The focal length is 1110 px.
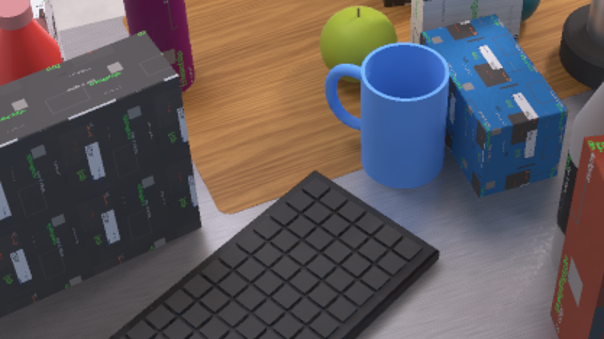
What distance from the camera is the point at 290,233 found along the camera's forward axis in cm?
87.6

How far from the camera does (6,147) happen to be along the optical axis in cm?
74.4

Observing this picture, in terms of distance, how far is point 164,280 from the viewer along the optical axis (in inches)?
34.29

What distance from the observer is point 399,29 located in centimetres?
106.8

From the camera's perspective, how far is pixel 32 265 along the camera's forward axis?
2.729 ft

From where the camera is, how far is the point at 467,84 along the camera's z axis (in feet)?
2.95

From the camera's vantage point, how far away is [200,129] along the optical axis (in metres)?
0.98

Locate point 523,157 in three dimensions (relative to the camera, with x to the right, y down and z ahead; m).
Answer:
(0.177, -0.010, 0.898)

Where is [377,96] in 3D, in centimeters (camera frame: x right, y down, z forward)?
(5.8, -5.7, 86.3)

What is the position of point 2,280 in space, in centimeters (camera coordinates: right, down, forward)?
(-22.4, 8.3, 82.5)

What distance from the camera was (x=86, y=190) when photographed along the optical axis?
2.658 feet

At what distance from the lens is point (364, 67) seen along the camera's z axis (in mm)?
883
